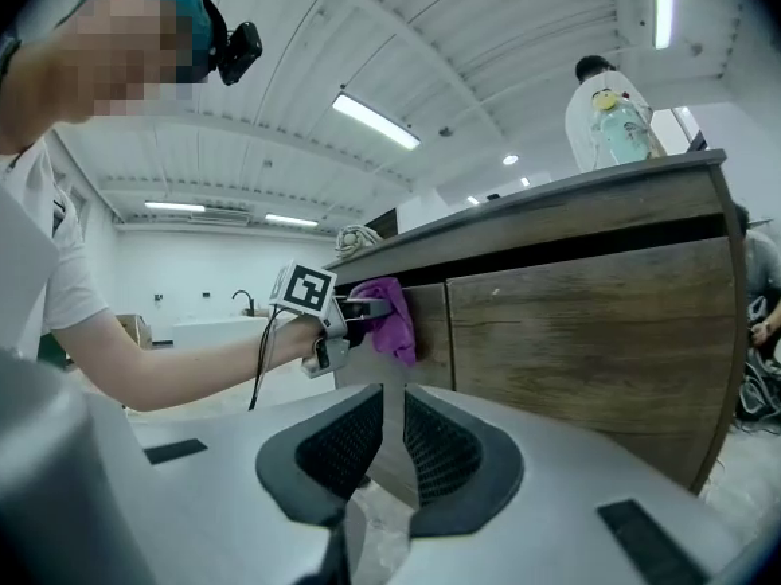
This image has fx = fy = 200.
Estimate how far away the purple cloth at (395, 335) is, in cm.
35.1
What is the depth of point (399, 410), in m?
0.377
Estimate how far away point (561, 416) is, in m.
0.182
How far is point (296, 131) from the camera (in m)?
2.133
